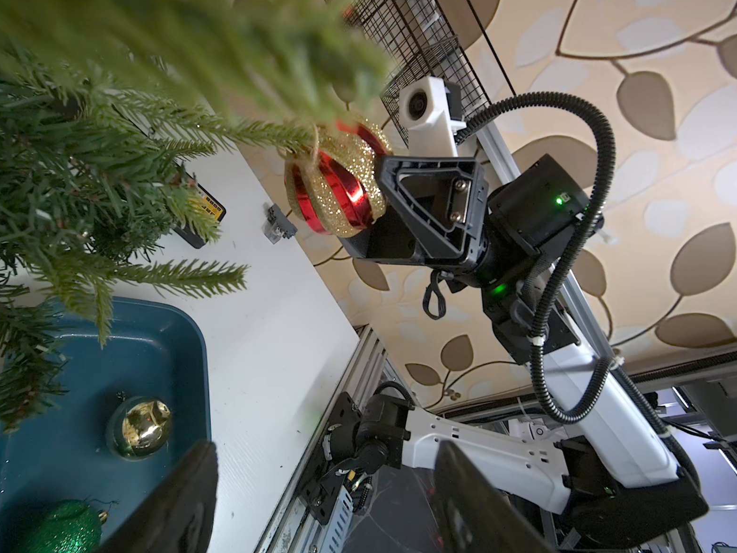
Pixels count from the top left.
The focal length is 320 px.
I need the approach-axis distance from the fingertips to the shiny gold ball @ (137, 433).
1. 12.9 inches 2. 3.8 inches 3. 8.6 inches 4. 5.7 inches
4. 5.7 inches
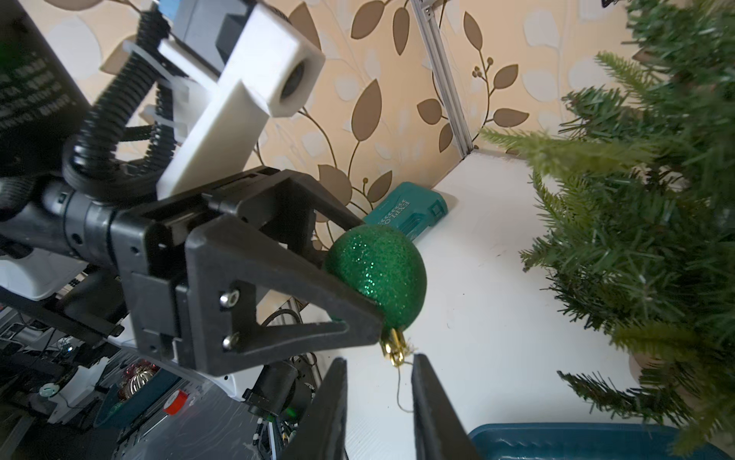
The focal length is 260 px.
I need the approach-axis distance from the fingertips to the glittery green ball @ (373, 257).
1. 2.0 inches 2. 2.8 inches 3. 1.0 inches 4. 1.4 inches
1. 2.0 inches
